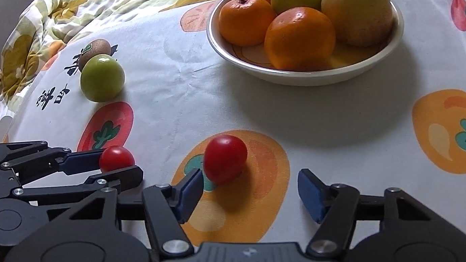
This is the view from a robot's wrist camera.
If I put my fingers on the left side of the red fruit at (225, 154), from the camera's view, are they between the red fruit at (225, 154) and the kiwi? yes
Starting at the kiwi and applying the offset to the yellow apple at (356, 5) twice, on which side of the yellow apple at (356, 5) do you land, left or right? right
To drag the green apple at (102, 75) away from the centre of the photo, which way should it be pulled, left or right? left
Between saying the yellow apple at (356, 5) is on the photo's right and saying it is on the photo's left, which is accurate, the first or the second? the first
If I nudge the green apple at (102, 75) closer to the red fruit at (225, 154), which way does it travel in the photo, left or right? right
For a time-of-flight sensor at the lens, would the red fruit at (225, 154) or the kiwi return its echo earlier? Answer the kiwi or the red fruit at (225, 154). the red fruit
